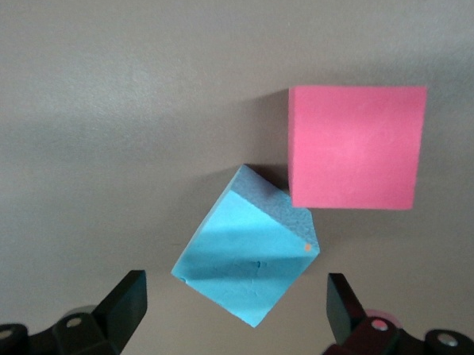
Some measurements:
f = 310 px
How far would my fingertips travel in a straight line to get to the bright pink block at <355, 136>?
1: 10 cm
2: 6 cm
Answer: 1
How far away is the light blue block at <255, 243> from the hand's fingertips?
1: 5 cm
2: 3 cm
3: 16 cm
4: 9 cm
Answer: 2
